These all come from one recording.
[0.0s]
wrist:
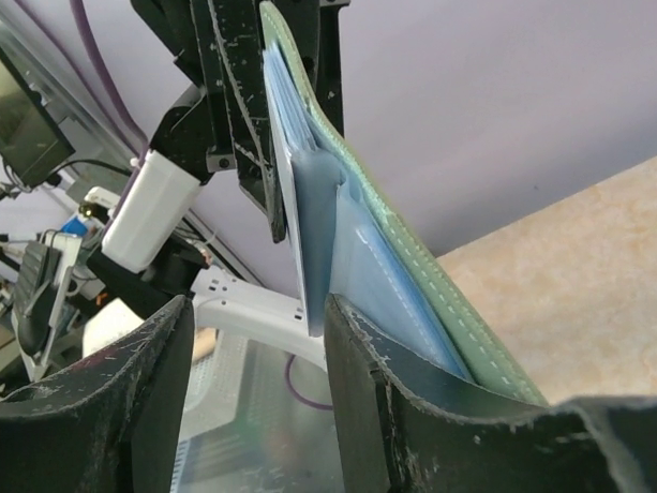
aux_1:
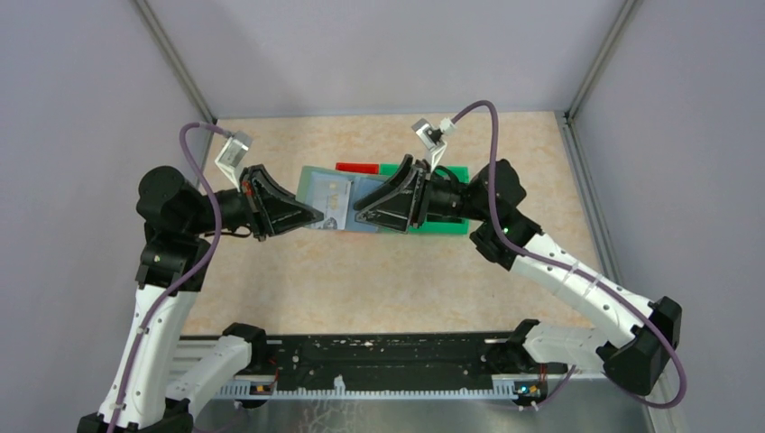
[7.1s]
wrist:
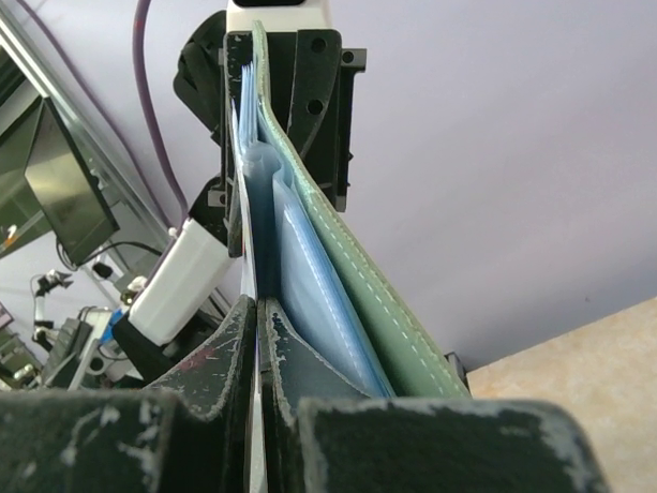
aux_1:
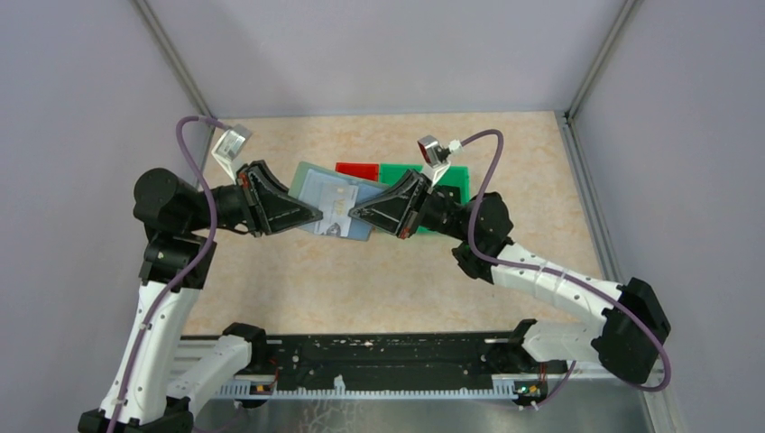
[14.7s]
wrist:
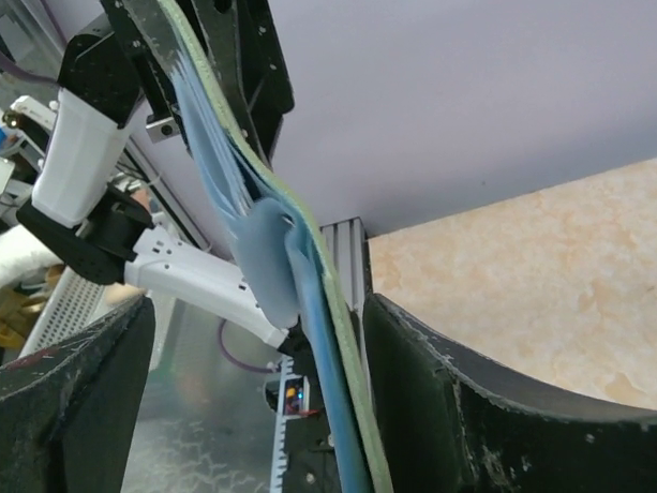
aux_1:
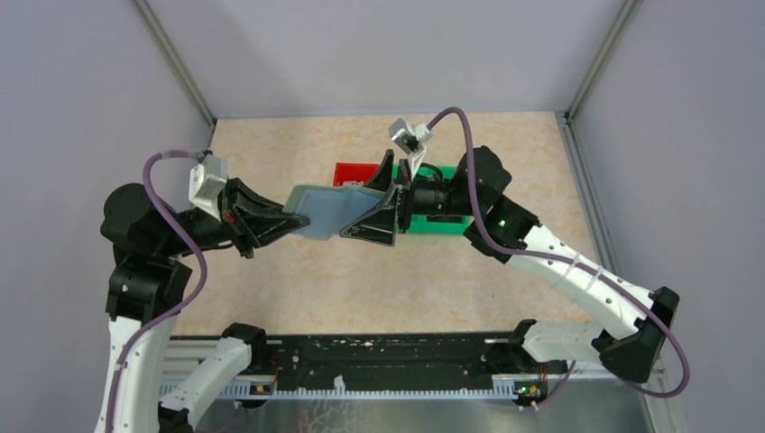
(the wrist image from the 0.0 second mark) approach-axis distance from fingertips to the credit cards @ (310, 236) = 1.1 centimetres
